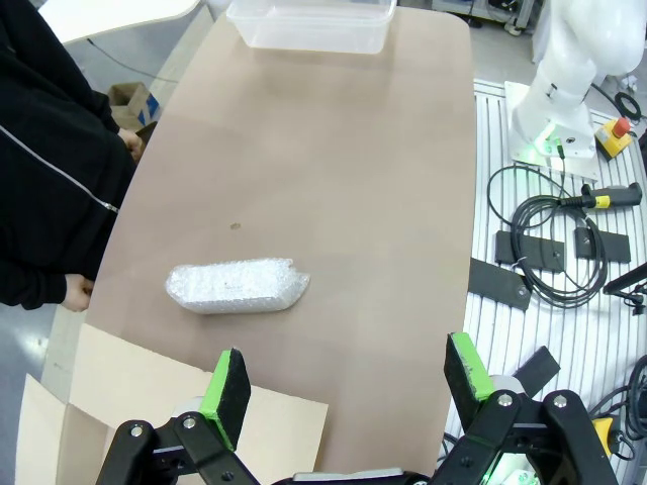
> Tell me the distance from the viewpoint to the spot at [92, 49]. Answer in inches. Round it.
67 inches
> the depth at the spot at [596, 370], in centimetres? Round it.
54 centimetres
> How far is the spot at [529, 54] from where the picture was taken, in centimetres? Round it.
173 centimetres
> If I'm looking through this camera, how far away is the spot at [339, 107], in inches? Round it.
24 inches
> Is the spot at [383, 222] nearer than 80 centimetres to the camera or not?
Yes
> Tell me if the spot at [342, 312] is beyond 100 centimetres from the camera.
No
